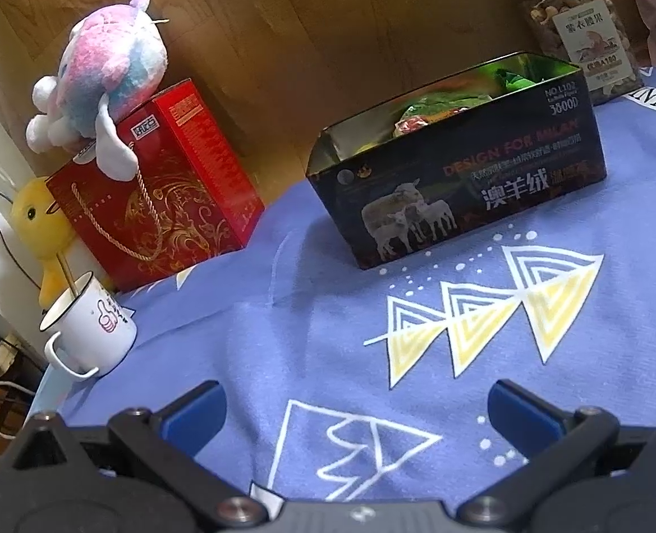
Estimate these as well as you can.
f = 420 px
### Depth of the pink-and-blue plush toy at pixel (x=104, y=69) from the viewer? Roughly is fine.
0.32 meters

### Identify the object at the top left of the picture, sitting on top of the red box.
A pink and blue plush toy

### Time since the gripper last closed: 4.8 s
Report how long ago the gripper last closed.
The gripper last closed 4.8 s ago.

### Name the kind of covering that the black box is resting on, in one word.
Tablecloth

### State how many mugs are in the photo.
There is one mug.

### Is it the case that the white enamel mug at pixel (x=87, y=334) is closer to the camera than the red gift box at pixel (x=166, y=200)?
Yes

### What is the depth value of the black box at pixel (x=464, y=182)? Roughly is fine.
0.25 meters

